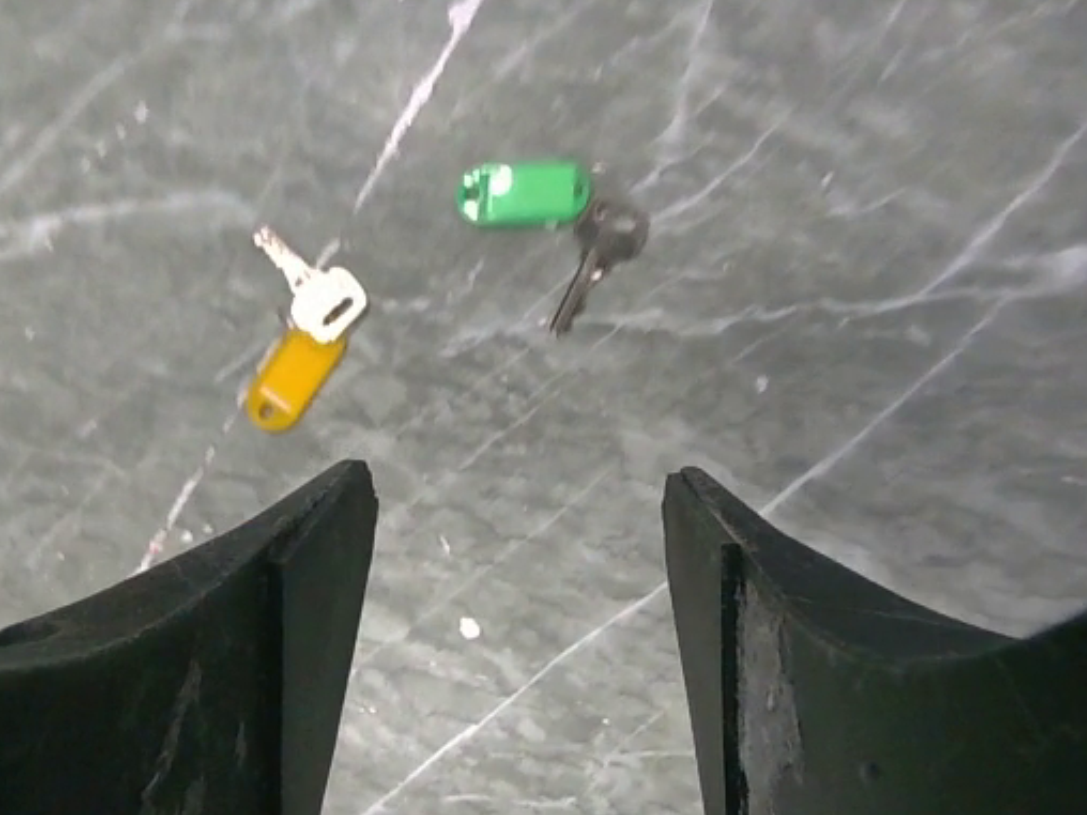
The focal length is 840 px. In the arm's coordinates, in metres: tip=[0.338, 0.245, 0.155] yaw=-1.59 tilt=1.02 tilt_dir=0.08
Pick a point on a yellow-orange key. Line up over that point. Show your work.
Yellow-orange key: pixel (300, 366)
Spot straight below the gripper: (610, 480)
Error right in the picture: about -0.113 m
Error up in the picture: about 0.040 m
Picture right, in the arm's axes = (cos(yaw), sin(yaw)) = (cos(-1.59), sin(-1.59)) = (-0.019, -1.000)
Picture up, in the arm's axes = (-sin(yaw), cos(yaw)) = (1.000, -0.019)
Move = error right * picture right + error up * picture up = -0.113 * (-0.019, -1.000) + 0.040 * (1.000, -0.019) = (0.042, 0.112) m
Target = tip + move = (0.338, 0.245) + (0.042, 0.112) = (0.380, 0.357) m
Length of the move = sqrt(0.042^2 + 0.112^2) = 0.120 m
Lined up before the move (within 0.02 m)? 0.120 >= 0.02, so no
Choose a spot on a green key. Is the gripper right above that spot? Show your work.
Green key: pixel (499, 191)
Spot straight below the gripper: (610, 480)
Error right in the picture: about -0.039 m
Error up in the picture: about 0.103 m
Picture right, in the arm's axes = (cos(yaw), sin(yaw)) = (cos(-1.59), sin(-1.59)) = (-0.019, -1.000)
Picture up, in the arm's axes = (-sin(yaw), cos(yaw)) = (1.000, -0.019)
Move = error right * picture right + error up * picture up = -0.039 * (-0.019, -1.000) + 0.103 * (1.000, -0.019) = (0.104, 0.037) m
Target = tip + move = (0.338, 0.245) + (0.104, 0.037) = (0.442, 0.282) m
Length of the move = sqrt(0.104^2 + 0.037^2) = 0.110 m
Lined up (within 0.02 m)? 0.110 >= 0.02, so no
